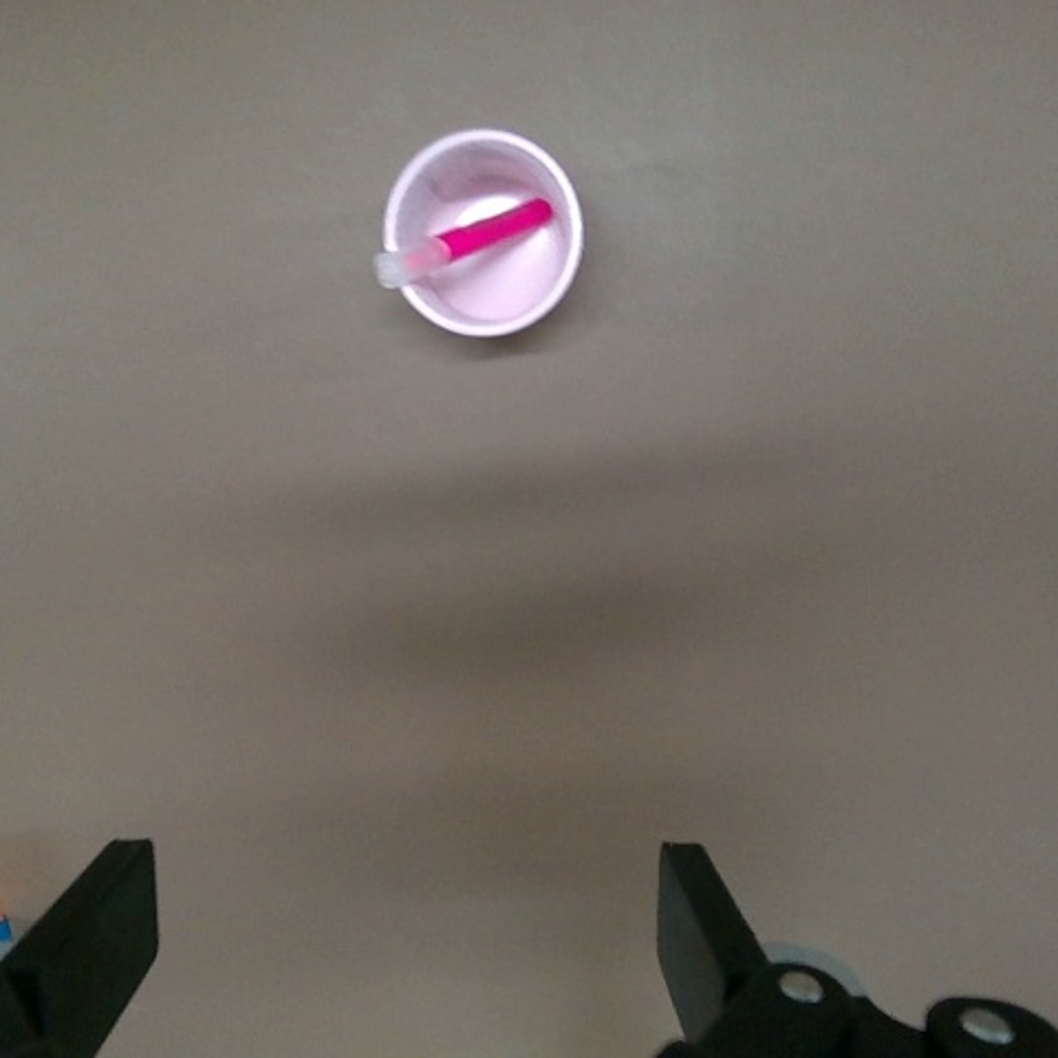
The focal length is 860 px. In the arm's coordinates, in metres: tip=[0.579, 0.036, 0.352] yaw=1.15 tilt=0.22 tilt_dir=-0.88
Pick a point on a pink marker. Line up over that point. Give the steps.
Pink marker: at (402, 265)
Where the gripper would land: (506, 473)
Error right in the picture: about -0.043 m
Error up in the picture: about 0.116 m
Picture right, in the arm's axes = (cos(yaw), sin(yaw)) = (cos(1.15), sin(1.15)) = (0.408, 0.913)
Picture up, in the arm's axes = (-sin(yaw), cos(yaw)) = (-0.913, 0.408)
Move = error right * picture right + error up * picture up = -0.043 * (0.408, 0.913) + 0.116 * (-0.913, 0.408) = (-0.123, 0.008) m
Goal = tip + move = (0.579, 0.036) + (-0.123, 0.008) = (0.456, 0.044) m
Distance to move = sqrt((-0.123)^2 + 0.008^2) = 0.123 m
Already lined up (within 0.02 m)? 0.123 >= 0.02, so no
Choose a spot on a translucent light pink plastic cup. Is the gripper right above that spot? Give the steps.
Translucent light pink plastic cup: at (474, 175)
Where the gripper would land: (506, 473)
Error right in the picture: about -0.014 m
Error up in the picture: about 0.160 m
Picture right, in the arm's axes = (cos(yaw), sin(yaw)) = (cos(1.15), sin(1.15)) = (0.408, 0.913)
Picture up, in the arm's axes = (-sin(yaw), cos(yaw)) = (-0.913, 0.408)
Move = error right * picture right + error up * picture up = -0.014 * (0.408, 0.913) + 0.160 * (-0.913, 0.408) = (-0.152, 0.052) m
Goal = tip + move = (0.579, 0.036) + (-0.152, 0.052) = (0.427, 0.088) m
Distance to move = sqrt((-0.152)^2 + 0.052^2) = 0.161 m
Lined up (within 0.02 m)? 0.161 >= 0.02, so no
